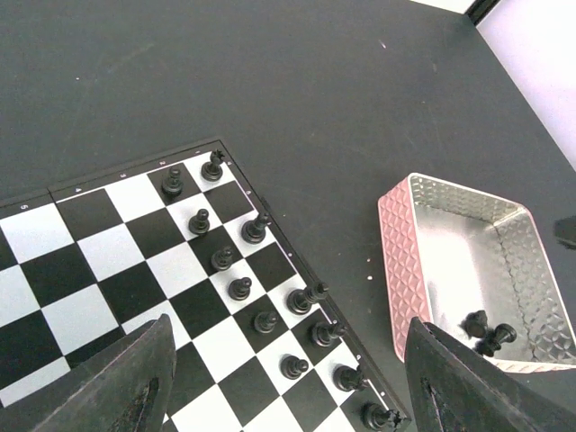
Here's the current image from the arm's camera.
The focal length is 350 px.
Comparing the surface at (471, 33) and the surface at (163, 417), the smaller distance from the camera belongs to the surface at (163, 417).
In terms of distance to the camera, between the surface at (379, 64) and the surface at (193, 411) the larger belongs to the surface at (379, 64).
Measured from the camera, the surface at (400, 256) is 32 centimetres away.
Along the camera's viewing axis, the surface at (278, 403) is 23 centimetres out.
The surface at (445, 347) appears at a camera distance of 7 centimetres.
